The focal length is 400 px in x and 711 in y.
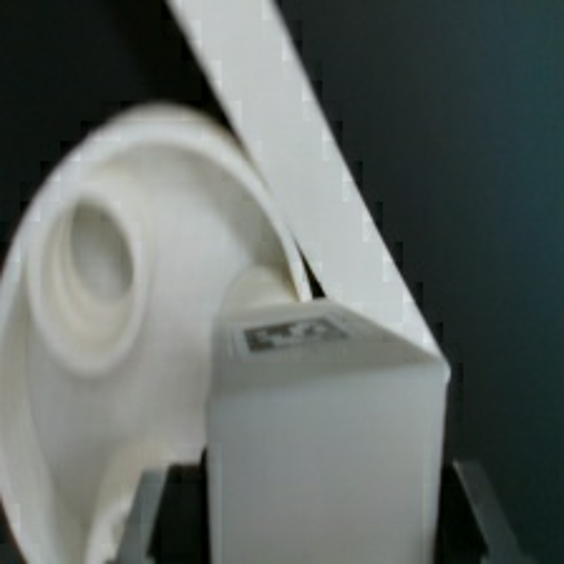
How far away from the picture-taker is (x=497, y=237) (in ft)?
0.559

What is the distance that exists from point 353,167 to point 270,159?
0.157ft

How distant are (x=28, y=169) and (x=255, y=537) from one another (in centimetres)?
11.7

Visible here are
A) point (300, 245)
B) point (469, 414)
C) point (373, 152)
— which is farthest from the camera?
point (469, 414)

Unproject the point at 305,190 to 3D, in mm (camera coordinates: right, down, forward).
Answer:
(6, -15, 122)

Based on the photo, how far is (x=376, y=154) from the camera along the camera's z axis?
15.5 centimetres

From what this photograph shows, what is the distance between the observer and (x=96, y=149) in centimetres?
10.9

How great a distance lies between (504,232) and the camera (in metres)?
0.171

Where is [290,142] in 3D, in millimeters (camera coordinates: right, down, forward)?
(1, -23, 118)

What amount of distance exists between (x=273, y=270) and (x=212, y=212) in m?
0.024

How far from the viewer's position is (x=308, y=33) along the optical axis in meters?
0.144

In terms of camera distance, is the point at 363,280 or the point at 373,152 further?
the point at 373,152

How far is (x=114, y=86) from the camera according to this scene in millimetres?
136

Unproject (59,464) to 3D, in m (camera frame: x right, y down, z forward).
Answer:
(-0.081, 0.037, 0.142)

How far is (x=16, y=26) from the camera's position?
128mm

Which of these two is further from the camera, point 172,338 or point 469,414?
point 469,414

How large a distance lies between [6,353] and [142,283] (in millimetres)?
42

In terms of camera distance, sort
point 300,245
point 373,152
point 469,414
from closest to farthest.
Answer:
point 300,245 → point 373,152 → point 469,414

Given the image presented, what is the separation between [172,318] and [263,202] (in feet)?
0.151

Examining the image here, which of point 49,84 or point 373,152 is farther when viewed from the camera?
point 373,152

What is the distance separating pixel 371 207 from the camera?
159mm

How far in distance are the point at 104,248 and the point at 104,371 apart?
0.077 ft

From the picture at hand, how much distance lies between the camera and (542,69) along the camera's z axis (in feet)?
0.529
